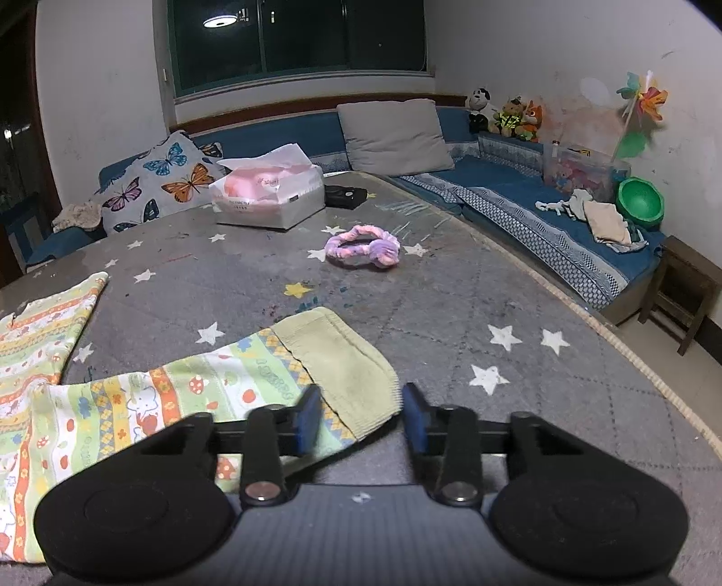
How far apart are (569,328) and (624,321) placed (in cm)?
137.6

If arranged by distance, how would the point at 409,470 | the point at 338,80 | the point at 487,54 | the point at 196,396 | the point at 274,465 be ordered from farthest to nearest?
1. the point at 338,80
2. the point at 487,54
3. the point at 196,396
4. the point at 409,470
5. the point at 274,465

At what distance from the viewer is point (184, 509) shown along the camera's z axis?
0.149 ft

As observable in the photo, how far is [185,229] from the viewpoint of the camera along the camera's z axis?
407 mm

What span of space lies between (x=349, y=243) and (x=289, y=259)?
2.38 inches

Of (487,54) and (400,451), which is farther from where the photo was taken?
(487,54)

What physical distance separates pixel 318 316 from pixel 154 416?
0.400 ft

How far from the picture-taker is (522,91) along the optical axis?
5.199ft

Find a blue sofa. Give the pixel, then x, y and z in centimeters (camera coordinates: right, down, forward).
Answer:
(519, 189), at (75.4, -57.7, 139.7)

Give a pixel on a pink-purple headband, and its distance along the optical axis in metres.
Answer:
(363, 248), 0.275 metres

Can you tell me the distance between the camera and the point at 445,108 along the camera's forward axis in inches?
71.03

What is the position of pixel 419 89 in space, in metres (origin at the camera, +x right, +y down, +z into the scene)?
(0.487, -1.826, 2.308)

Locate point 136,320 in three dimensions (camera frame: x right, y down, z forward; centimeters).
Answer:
(-19.4, 0.7, 24.6)

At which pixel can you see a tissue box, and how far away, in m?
(271, 194), 0.341 m

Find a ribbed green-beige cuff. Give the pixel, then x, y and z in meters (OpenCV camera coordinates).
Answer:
(348,361), at (-0.007, 0.028, 0.190)

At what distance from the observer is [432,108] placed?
5.569ft

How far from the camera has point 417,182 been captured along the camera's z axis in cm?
159.6

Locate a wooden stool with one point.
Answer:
[682,293]

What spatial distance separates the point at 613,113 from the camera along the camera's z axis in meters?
1.082

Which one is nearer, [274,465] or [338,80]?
[274,465]

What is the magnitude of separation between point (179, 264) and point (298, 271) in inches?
5.62

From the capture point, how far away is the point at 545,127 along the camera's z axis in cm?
154.3
